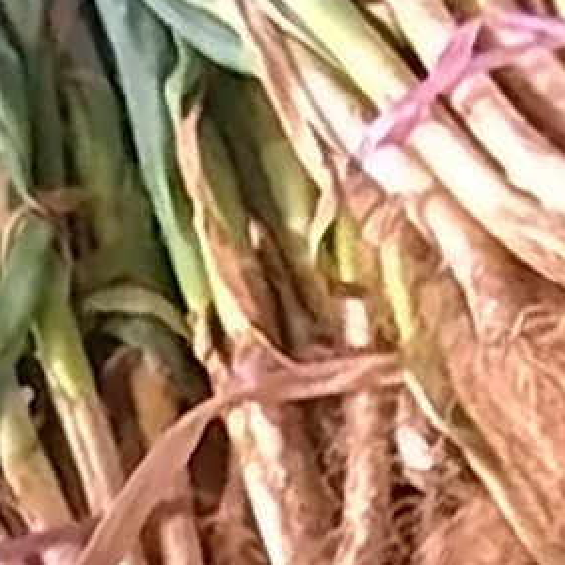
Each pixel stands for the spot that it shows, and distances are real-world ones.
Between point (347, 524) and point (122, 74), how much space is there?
1.357 feet

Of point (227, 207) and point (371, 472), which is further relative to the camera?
point (227, 207)

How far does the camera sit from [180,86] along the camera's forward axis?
0.972 metres

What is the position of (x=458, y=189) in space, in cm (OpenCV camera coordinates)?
(9.4, -4.9, 80.0)

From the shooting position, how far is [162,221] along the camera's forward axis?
970mm

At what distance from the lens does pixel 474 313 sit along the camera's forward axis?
75.4 cm

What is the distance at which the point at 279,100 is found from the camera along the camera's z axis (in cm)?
89.5

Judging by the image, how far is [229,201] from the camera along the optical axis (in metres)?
0.903

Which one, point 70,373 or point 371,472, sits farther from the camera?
point 70,373

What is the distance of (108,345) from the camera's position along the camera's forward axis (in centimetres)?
93.2

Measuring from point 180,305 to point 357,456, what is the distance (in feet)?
0.630

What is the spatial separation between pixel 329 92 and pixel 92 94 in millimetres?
237

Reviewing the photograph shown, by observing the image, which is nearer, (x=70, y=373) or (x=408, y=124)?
(x=408, y=124)

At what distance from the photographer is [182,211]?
3.049 feet

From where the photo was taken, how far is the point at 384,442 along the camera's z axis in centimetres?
81.8

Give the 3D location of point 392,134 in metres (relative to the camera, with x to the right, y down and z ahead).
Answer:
(0.061, -0.083, 0.832)

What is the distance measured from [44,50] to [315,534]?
18.21 inches

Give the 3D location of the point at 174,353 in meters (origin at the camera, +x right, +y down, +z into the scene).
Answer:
(-0.068, 0.044, 0.909)

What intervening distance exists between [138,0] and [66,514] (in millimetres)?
384

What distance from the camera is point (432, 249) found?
0.789 m

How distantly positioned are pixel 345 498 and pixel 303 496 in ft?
0.081
